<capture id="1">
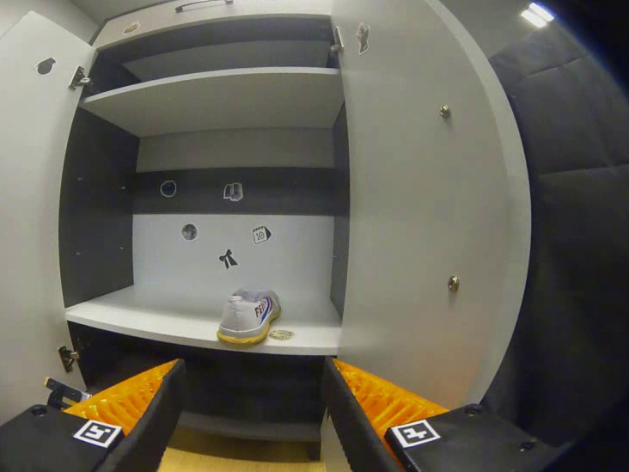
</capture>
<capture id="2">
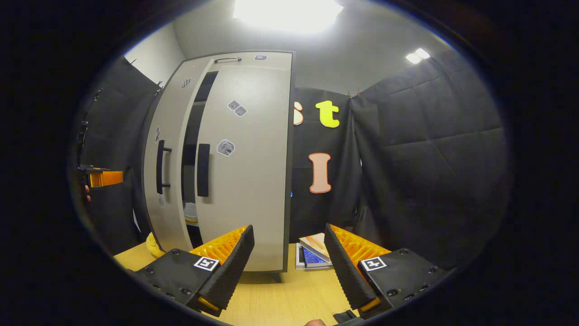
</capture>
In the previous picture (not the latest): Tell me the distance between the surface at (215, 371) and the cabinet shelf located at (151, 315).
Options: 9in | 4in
9in
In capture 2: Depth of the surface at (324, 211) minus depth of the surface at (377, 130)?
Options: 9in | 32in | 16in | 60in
9in
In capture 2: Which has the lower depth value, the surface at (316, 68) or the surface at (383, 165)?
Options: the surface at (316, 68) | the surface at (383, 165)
the surface at (383, 165)
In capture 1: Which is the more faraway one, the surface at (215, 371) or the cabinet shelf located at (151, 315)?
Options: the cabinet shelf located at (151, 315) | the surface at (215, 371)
the surface at (215, 371)
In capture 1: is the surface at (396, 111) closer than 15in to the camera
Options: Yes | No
Yes
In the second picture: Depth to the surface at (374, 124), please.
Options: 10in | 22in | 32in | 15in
32in
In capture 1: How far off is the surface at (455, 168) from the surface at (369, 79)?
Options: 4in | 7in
7in
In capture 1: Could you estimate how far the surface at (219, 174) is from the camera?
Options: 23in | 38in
23in
